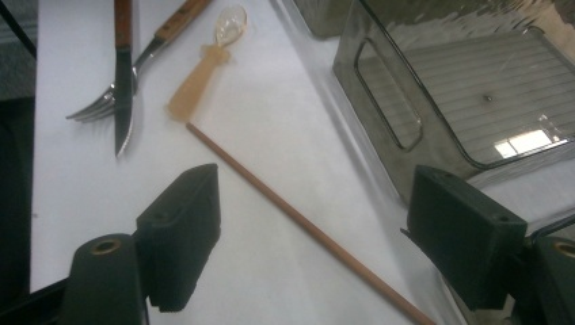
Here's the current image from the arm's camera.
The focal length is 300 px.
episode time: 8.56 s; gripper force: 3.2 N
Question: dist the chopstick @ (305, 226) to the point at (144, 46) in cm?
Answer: 21.3 cm.

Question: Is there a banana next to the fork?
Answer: No, there is no banana next to the fork.

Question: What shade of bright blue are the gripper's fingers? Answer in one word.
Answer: Black

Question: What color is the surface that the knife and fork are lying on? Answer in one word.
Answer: White

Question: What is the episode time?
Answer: 8.56 s

